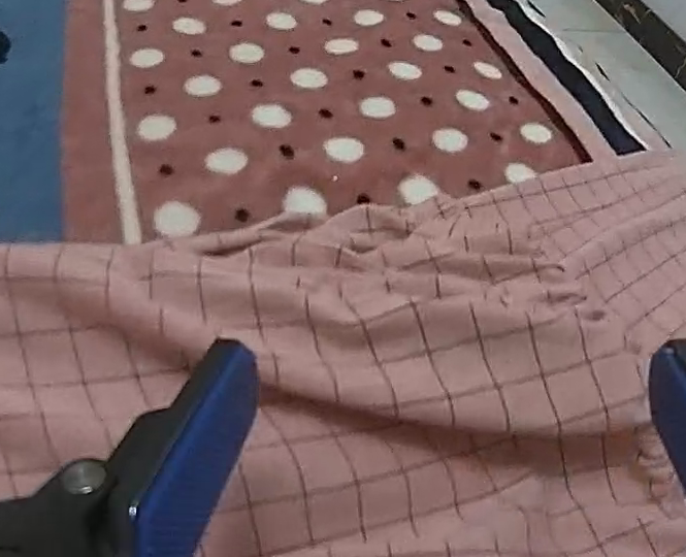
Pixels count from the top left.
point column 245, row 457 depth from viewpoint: 16.6 centimeters
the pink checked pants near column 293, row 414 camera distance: 18.0 centimeters
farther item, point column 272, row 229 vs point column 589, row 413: Point column 272, row 229
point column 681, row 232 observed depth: 31.4 centimeters
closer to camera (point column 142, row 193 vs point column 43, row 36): Point column 142, row 193
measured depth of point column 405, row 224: 24.8 centimeters
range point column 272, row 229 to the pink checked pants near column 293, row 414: 7.3 centimeters
